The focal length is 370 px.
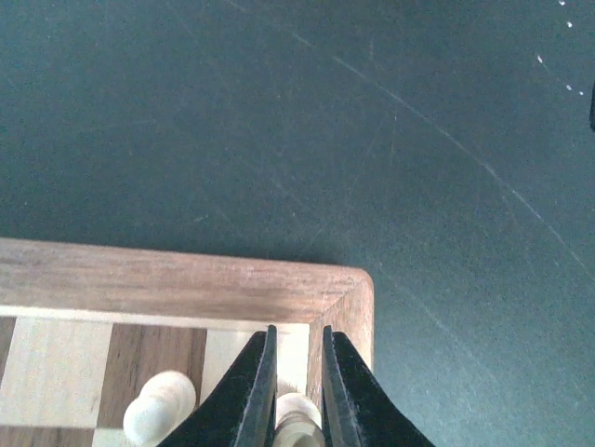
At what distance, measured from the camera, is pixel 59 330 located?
11.3cm

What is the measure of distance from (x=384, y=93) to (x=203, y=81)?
84 millimetres

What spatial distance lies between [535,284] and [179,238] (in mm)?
152

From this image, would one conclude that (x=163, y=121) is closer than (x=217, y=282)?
No

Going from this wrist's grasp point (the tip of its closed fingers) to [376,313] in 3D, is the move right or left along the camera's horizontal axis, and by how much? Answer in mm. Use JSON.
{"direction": "right", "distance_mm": 30}

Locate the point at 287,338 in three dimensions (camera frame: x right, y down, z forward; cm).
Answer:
(-0.4, 3.7, 11.9)

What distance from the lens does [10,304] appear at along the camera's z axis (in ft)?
0.371

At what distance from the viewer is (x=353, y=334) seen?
4.77 inches

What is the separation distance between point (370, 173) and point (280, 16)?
9.0 cm

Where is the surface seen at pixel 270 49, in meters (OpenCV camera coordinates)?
(-0.014, -0.083, 0.171)

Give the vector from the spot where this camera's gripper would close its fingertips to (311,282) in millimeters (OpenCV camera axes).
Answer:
(4, -14, 28)

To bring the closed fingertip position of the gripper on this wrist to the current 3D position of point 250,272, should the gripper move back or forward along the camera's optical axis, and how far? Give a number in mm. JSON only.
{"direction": "forward", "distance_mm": 27}

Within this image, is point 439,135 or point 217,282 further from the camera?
point 439,135

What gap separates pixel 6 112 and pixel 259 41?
0.114 meters

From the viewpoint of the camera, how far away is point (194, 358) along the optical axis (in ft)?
0.376

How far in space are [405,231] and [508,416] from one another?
83 mm

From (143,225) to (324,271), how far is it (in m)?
0.077

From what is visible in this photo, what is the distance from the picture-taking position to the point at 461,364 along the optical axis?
0.146 meters

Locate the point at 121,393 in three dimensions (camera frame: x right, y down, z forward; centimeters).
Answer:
(-5.4, 5.1, 11.1)

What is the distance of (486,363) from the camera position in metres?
0.147

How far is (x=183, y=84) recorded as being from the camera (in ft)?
0.536

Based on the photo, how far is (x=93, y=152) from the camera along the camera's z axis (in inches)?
6.00

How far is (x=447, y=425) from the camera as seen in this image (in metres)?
0.140

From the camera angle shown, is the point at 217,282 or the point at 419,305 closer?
the point at 217,282

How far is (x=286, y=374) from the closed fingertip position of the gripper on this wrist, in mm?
26
